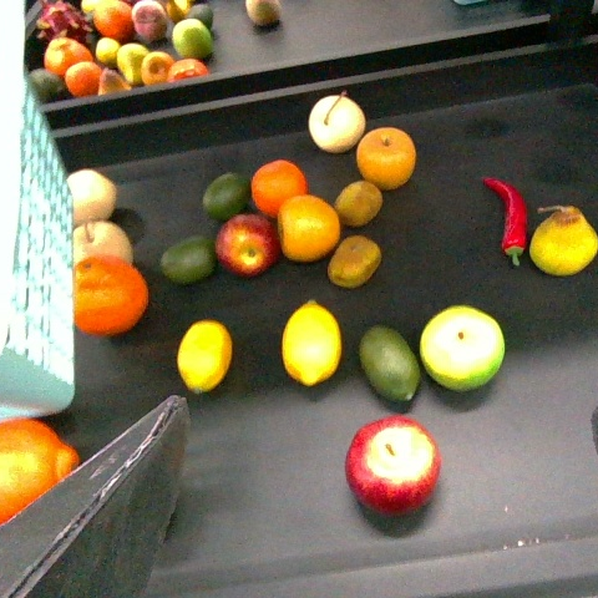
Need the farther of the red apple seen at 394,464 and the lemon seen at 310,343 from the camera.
lemon

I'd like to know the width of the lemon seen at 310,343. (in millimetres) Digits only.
64

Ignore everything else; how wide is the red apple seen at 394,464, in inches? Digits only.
3.2

